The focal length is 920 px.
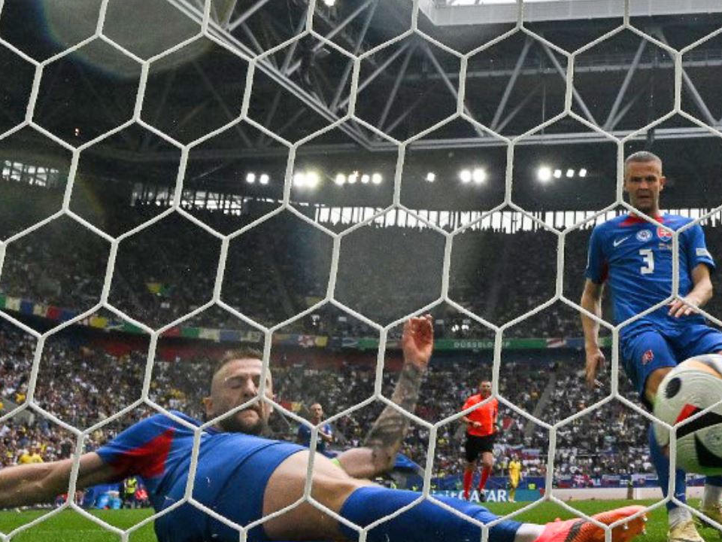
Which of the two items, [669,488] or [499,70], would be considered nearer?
[669,488]

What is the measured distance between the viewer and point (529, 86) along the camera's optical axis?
50.1ft

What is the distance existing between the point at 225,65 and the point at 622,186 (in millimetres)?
12564

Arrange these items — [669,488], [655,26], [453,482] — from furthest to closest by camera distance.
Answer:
[453,482], [655,26], [669,488]

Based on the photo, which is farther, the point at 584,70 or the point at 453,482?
the point at 584,70

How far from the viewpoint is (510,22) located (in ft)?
20.2

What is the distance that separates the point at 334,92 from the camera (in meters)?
14.1

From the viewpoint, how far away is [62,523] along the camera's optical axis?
551cm

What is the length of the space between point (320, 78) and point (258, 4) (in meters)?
4.44

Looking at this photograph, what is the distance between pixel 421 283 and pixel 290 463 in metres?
13.5

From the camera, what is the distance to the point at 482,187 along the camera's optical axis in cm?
730

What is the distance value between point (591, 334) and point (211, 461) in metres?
1.38

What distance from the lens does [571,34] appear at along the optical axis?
13.9 metres

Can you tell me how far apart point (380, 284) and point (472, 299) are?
1794 mm

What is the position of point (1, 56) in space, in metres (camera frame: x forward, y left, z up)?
(12.45, 4.81, 2.86)

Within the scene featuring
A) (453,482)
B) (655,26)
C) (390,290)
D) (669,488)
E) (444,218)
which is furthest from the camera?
(390,290)

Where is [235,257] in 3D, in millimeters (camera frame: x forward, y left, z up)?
(11880, 1626, 174)

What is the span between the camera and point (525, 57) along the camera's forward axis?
14270mm

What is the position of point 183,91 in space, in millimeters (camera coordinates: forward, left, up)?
(13255, 2537, 2547)

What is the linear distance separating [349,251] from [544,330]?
373cm

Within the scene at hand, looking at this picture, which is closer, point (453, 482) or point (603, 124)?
point (453, 482)

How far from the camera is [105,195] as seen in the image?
822 centimetres

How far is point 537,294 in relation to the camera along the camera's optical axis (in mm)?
15155
